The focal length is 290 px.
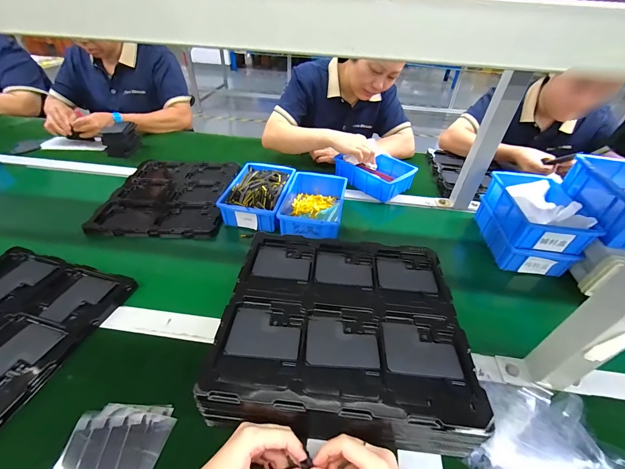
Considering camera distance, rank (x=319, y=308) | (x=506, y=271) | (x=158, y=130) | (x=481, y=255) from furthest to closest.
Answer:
(x=158, y=130)
(x=481, y=255)
(x=506, y=271)
(x=319, y=308)

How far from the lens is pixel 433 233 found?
80.1 centimetres

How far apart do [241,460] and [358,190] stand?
2.161ft

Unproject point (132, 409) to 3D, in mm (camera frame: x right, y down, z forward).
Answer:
(-234, 226, 370)

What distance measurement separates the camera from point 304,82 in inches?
36.27

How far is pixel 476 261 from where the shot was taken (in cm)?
69.7

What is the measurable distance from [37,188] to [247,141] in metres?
0.843

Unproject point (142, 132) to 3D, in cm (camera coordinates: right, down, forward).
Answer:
(-56.4, -33.9, 95.1)

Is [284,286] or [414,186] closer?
[284,286]

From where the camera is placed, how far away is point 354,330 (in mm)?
384

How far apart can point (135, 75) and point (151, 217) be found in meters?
0.726

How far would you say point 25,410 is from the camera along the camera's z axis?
0.367 m

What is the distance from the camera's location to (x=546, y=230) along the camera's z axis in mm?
529

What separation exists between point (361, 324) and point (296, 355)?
0.098m

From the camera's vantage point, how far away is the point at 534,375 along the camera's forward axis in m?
0.416

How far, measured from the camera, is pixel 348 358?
0.355m

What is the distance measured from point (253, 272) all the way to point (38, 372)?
0.320m

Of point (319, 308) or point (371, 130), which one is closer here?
point (319, 308)

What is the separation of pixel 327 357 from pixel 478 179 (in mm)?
607

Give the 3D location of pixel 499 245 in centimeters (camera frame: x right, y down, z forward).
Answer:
(39.7, 2.4, 60.7)

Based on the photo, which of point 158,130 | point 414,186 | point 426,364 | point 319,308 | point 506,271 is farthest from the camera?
point 158,130

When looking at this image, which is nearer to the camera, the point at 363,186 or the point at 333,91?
the point at 363,186

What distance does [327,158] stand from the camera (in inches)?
35.25
